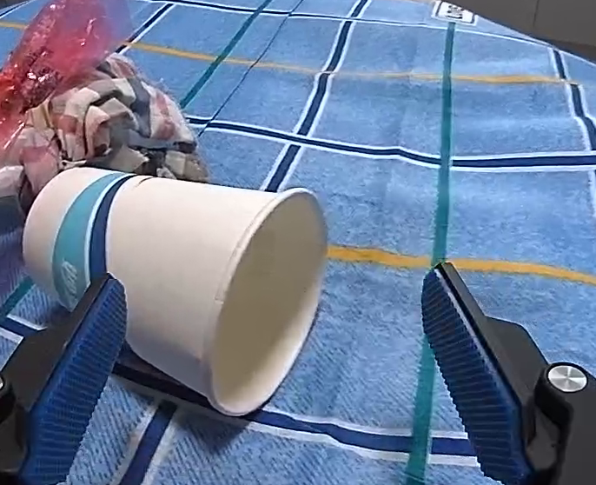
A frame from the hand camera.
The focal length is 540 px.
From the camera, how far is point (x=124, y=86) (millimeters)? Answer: 199 mm
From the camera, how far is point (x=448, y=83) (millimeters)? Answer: 316 mm
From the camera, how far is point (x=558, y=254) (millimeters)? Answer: 206 mm
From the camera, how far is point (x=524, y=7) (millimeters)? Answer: 1658 mm
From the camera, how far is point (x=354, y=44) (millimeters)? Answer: 363 mm
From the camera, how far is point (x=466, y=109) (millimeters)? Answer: 295 mm
